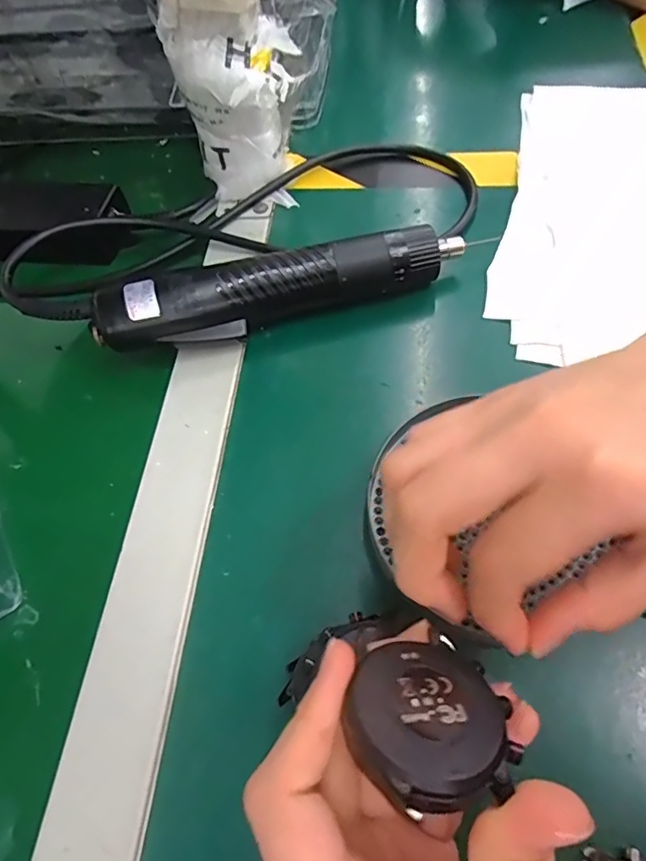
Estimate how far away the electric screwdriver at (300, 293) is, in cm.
30.8
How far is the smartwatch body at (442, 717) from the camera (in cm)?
14.8
